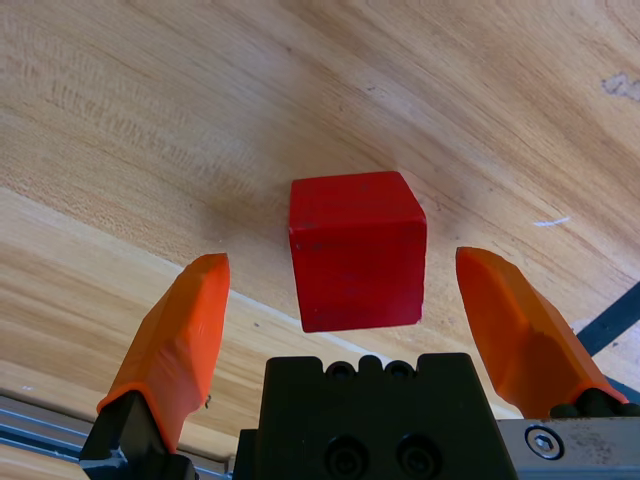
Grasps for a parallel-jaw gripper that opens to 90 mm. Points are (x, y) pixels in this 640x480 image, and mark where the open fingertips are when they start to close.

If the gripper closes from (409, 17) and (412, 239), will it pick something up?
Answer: No

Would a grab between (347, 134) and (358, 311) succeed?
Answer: Yes

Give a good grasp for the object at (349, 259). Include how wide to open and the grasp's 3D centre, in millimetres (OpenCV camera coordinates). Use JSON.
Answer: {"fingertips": [[265, 242], [434, 225]], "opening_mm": 62, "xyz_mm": [11, -3, 145]}

